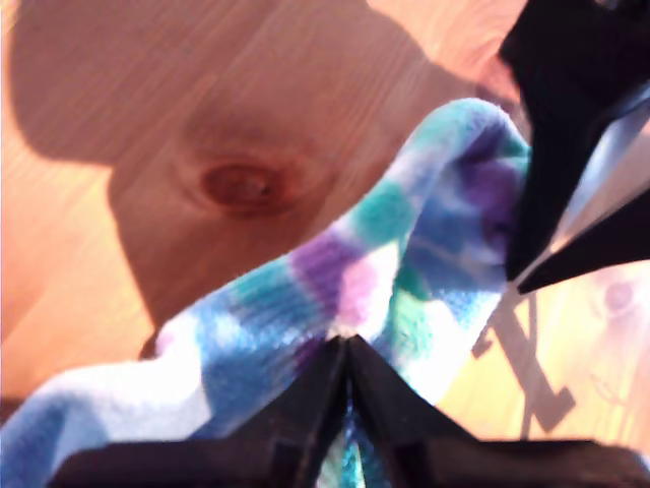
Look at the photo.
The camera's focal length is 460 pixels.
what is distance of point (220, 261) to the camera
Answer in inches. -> 5.1
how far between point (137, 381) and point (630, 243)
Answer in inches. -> 5.0
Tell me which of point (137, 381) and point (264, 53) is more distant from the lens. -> point (264, 53)
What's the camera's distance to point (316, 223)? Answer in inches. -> 5.6
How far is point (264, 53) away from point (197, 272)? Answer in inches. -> 2.8
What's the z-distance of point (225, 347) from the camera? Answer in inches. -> 4.7
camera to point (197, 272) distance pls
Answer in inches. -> 5.0
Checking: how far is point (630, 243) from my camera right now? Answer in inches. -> 4.6
